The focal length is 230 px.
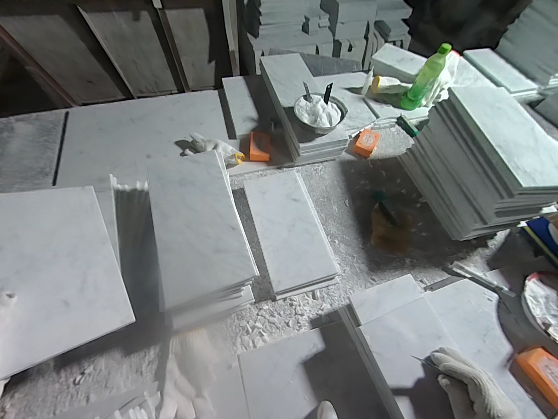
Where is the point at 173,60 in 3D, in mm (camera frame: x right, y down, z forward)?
(-735, -1032, 1631)

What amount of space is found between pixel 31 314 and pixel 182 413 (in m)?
0.284

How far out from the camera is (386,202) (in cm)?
67.0

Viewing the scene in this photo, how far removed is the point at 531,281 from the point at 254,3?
2.036 metres

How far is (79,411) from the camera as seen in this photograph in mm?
420

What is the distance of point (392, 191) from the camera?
70.2 centimetres

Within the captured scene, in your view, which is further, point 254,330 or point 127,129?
point 127,129

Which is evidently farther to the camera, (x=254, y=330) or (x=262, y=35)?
(x=262, y=35)

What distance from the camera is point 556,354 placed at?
0.476 m

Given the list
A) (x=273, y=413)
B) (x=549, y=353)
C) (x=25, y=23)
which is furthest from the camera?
(x=25, y=23)

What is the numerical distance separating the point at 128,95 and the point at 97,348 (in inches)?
73.68

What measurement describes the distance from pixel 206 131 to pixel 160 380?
67.6 centimetres

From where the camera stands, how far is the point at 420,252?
609 mm

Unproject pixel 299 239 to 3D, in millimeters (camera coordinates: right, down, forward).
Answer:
(50, 72, 574)

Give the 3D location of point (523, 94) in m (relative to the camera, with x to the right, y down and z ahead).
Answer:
(1.169, -0.549, 1.124)

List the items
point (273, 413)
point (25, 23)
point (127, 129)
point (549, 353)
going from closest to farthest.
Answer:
1. point (273, 413)
2. point (549, 353)
3. point (127, 129)
4. point (25, 23)

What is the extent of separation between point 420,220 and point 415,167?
0.562 ft

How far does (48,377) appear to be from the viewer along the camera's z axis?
0.442m

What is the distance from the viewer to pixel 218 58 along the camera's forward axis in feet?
5.550

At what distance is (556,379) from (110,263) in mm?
866

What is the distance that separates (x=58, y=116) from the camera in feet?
2.561

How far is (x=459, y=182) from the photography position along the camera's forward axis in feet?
1.901

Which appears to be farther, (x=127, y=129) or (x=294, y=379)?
(x=127, y=129)
